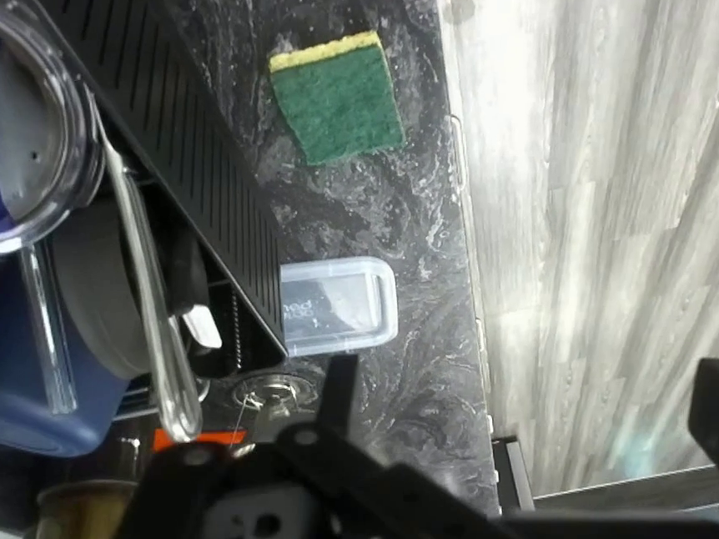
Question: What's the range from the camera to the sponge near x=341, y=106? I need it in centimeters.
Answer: 39.4 centimeters

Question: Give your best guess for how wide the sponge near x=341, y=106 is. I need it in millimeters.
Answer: 74 millimeters

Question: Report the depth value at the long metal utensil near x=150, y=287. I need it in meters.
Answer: 0.230 meters

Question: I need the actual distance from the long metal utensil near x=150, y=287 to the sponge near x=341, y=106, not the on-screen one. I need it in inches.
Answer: 8.3 inches

